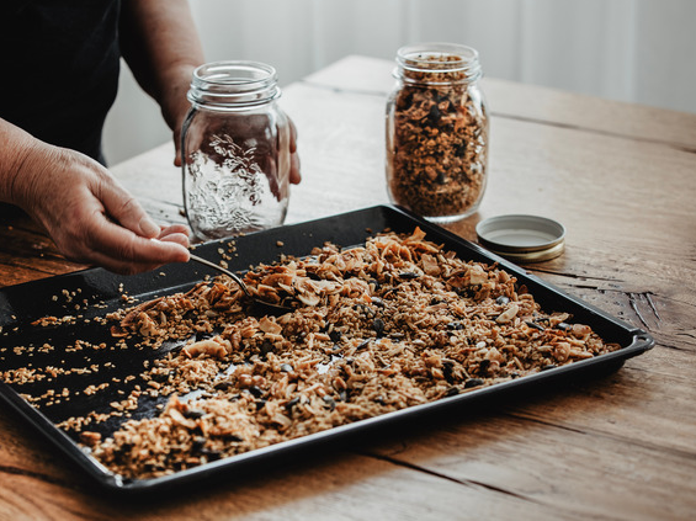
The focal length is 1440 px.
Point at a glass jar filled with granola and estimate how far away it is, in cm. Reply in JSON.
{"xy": [437, 132], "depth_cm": 123.8}
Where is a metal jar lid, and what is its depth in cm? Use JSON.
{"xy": [522, 237], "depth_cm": 123.8}
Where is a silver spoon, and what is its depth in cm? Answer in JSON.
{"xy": [242, 285], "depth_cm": 112.7}
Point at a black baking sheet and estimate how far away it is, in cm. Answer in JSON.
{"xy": [173, 280], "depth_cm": 118.9}
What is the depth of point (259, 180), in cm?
123.5
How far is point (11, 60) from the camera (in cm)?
129.0
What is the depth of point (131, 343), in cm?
107.8
